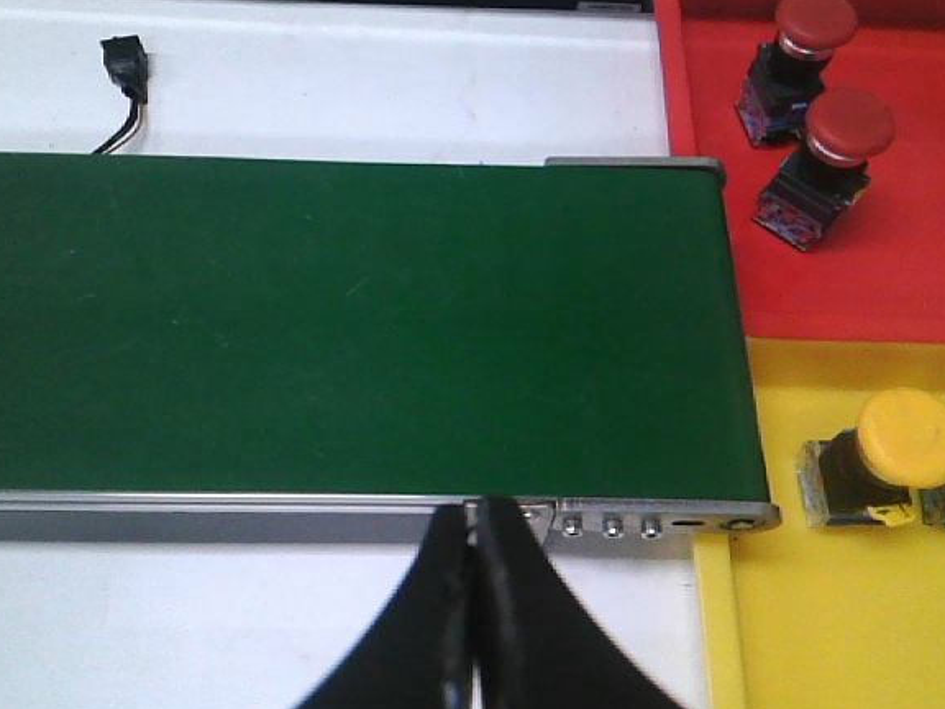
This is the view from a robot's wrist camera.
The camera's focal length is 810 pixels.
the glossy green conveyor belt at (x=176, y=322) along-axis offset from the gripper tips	20 centimeters
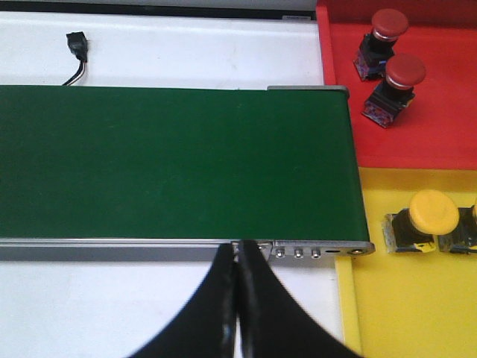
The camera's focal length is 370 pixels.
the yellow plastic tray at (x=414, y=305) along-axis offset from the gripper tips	17 centimeters
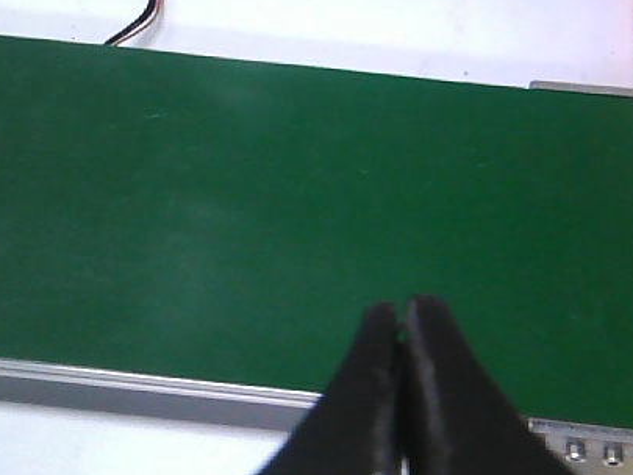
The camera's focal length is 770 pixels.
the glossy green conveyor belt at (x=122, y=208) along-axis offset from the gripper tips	19 centimeters
